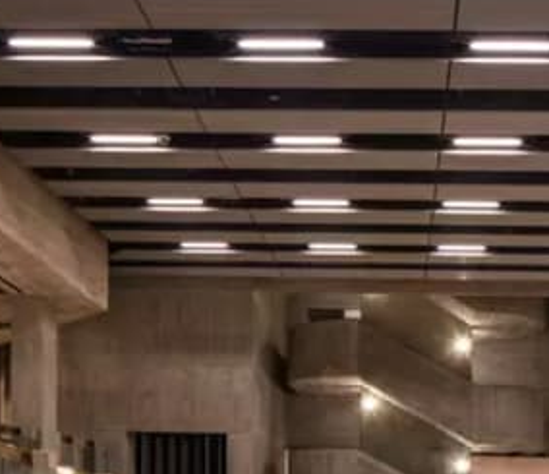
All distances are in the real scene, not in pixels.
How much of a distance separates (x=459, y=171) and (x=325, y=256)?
18.7 ft

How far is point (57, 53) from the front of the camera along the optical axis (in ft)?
35.5

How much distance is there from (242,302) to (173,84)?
11.6 meters

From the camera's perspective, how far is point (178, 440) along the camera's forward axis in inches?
953

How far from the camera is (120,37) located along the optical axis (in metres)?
10.6

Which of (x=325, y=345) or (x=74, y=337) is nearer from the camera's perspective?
(x=74, y=337)

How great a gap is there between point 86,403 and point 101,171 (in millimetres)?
8618

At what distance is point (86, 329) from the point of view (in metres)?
23.0

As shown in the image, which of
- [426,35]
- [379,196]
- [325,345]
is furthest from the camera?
[325,345]

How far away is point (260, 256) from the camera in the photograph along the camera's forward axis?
20.1m

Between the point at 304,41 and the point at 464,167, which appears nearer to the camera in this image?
the point at 304,41

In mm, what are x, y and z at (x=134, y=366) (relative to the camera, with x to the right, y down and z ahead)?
(-2415, 2244, 22823)

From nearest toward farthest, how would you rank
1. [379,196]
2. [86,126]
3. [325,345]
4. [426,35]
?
[426,35] → [86,126] → [379,196] → [325,345]

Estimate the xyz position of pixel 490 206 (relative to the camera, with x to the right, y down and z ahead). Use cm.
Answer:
(269, -39, 1614)

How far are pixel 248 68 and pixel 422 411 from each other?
20.8 m

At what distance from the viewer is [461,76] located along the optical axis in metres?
11.1

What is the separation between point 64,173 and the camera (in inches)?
604

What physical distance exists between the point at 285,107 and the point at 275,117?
1.16 feet

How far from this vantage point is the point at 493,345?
3145cm

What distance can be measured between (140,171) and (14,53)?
4.38 metres

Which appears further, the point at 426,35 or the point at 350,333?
the point at 350,333

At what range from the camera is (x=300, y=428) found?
99.6ft

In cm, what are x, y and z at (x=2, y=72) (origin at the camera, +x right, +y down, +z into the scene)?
(-234, -142, 1149)
